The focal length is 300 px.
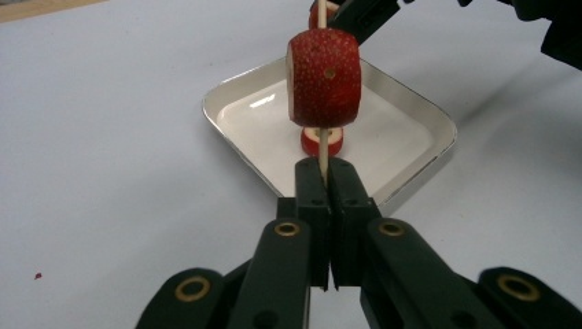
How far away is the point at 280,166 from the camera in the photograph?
20.6 cm

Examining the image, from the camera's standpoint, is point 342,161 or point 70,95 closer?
point 342,161

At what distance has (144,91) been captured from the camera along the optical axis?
24.8cm

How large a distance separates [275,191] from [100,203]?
10.7 cm

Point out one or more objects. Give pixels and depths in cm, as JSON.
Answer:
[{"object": "skewer", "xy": [323, 154], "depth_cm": 10.0}, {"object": "white tray", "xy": [404, 147], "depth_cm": 22.6}]

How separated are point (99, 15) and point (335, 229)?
0.37 m

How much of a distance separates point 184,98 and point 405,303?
0.24m

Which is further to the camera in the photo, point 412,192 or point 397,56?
point 397,56

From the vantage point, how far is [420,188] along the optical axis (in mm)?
206

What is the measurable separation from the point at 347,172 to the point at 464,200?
0.485ft

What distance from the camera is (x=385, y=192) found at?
19.9cm

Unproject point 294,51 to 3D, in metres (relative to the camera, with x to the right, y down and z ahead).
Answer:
(0.001, -0.034, 0.088)

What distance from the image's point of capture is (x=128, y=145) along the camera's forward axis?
8.28 inches

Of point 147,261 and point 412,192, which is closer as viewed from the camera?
point 147,261

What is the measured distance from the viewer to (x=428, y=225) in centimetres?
18.8

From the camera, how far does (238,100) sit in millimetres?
245

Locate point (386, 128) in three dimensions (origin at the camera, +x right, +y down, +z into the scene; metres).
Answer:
(0.076, -0.029, 0.238)

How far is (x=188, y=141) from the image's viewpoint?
216 millimetres
